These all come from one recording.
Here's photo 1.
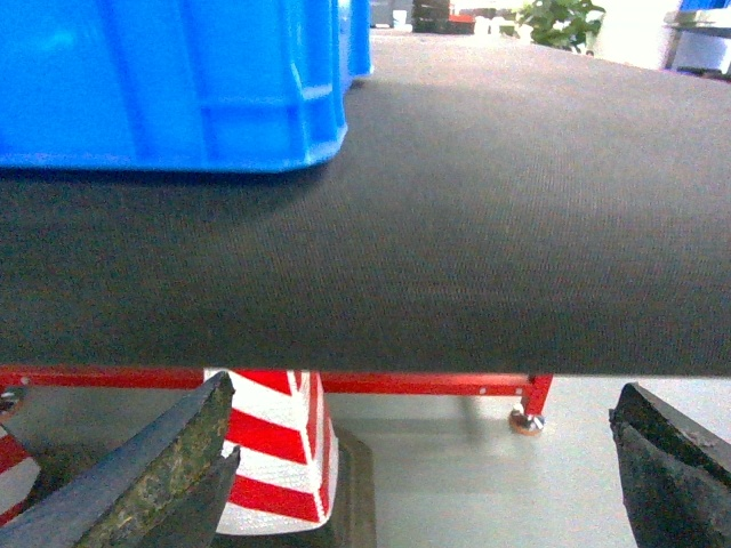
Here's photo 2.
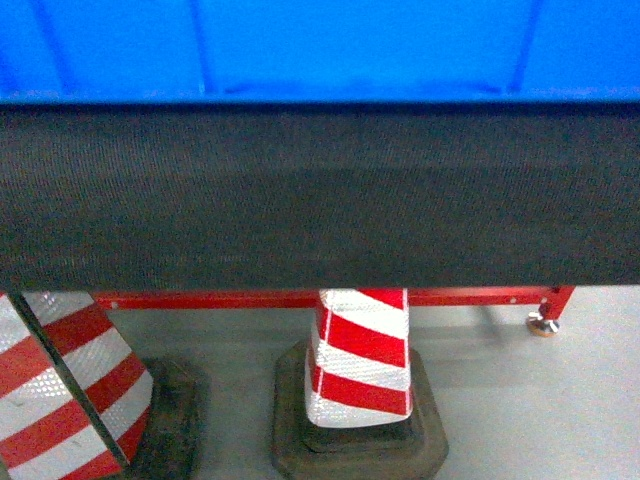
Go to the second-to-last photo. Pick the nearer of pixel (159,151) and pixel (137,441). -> Pixel (137,441) is closer.
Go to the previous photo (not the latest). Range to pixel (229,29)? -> That's 15.6 cm.
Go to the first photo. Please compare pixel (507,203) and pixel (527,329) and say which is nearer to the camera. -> It looks like pixel (527,329) is nearer.
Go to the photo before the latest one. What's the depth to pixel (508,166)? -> It's about 24.2 cm away.
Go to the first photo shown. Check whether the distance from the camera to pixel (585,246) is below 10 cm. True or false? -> false
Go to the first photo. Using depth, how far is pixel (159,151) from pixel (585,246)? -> They're about 18.2 cm apart.
